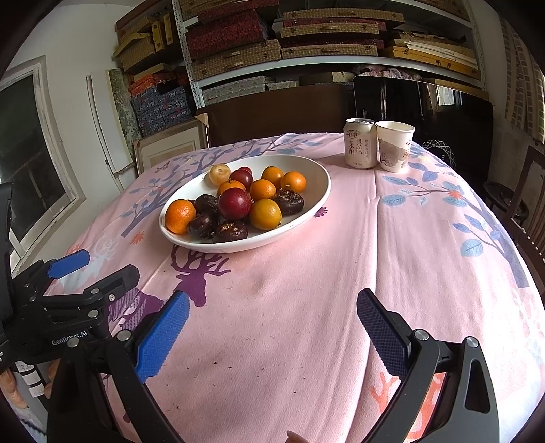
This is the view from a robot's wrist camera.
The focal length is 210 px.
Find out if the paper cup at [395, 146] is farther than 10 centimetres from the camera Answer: yes
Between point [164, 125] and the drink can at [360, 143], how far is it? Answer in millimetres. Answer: About 1461 millimetres apart.
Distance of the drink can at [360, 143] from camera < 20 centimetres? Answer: no
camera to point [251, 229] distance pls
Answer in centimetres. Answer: Point [251, 229] sits about 26.1 centimetres away.
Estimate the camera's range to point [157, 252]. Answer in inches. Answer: Roughly 10.6 inches.
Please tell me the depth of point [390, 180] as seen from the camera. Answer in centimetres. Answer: 30.3 centimetres, roughly.
